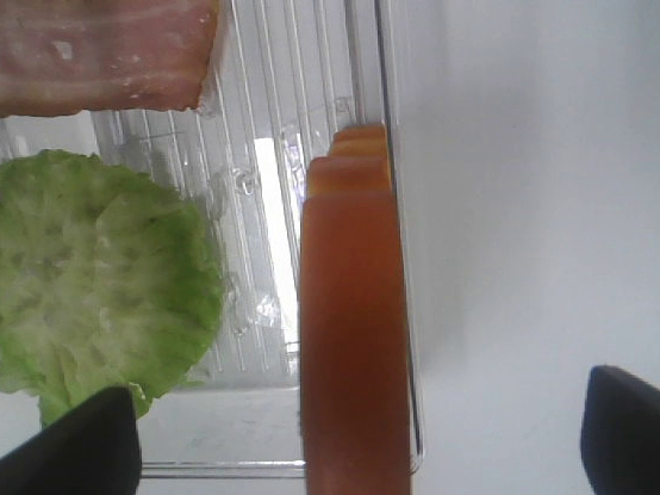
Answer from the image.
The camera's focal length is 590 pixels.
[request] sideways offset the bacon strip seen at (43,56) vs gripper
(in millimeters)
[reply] 107 to the left
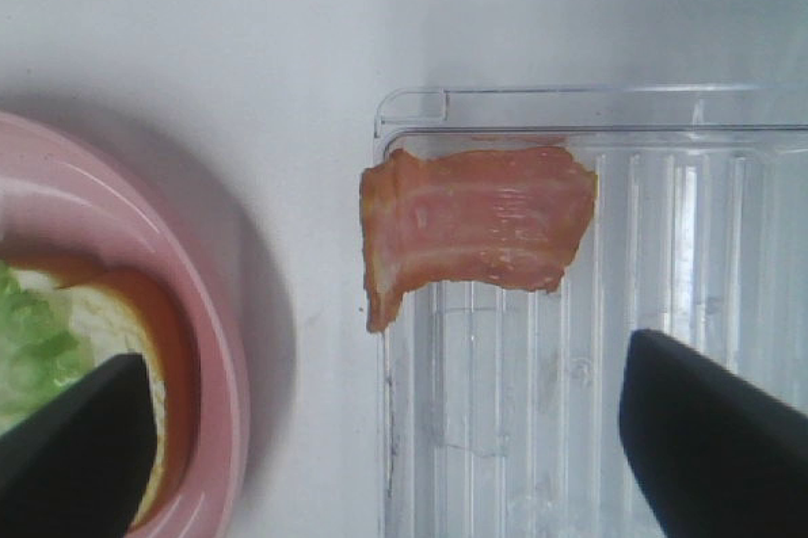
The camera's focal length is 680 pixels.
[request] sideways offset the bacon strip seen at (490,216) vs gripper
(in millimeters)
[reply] 42 to the right
